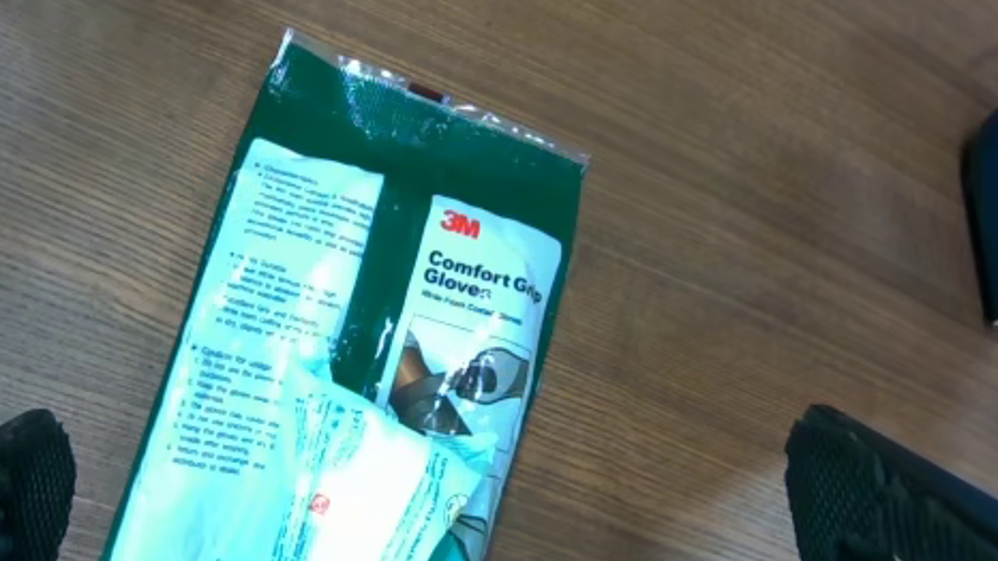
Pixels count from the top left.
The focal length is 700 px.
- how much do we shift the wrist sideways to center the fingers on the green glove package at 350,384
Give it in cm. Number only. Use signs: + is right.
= -3.2
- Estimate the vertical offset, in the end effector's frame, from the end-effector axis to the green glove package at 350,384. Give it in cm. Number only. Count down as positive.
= 9.2
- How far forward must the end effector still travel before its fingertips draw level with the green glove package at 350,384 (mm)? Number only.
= 120
